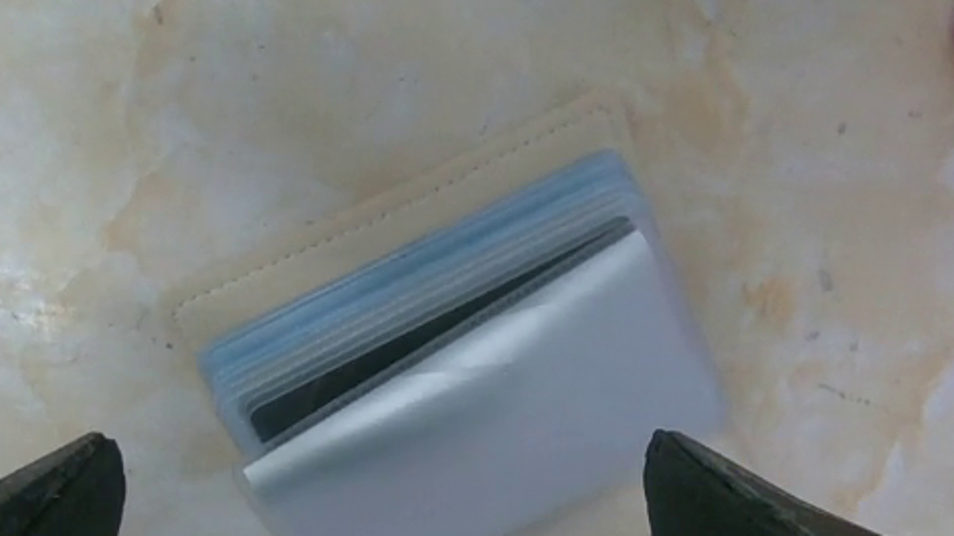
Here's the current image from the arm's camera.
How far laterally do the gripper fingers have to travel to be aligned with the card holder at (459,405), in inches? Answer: 0.6 in to the right
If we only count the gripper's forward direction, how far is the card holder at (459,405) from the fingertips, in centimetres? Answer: Approx. 2.0 cm
